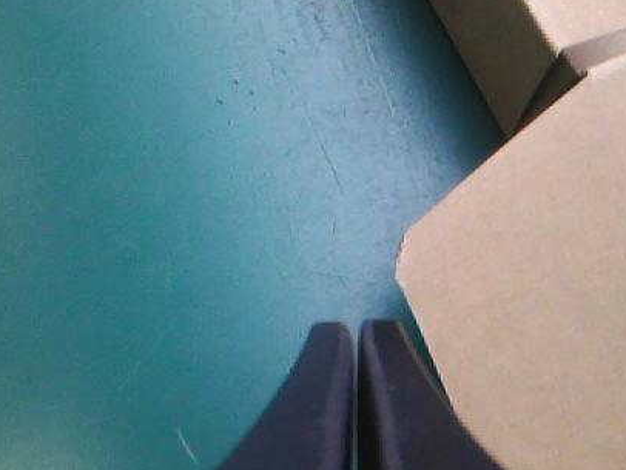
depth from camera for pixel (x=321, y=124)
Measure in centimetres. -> 37.8
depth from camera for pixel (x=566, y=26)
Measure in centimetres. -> 29.3
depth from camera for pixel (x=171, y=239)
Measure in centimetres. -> 36.4
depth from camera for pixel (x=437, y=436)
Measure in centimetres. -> 8.5
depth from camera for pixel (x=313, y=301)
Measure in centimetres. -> 35.7
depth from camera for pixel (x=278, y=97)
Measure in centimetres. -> 38.2
